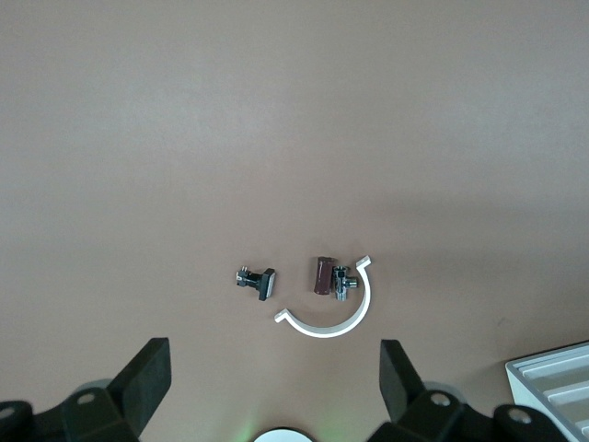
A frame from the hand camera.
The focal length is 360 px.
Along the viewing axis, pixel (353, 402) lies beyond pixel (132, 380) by 56.3 centimeters.
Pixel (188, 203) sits 61.6 centimeters from the camera.
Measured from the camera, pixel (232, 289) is 64.4 centimeters away.
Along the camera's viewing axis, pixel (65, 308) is 66.5 centimeters out.
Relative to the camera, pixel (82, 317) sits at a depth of 66.6 centimeters.
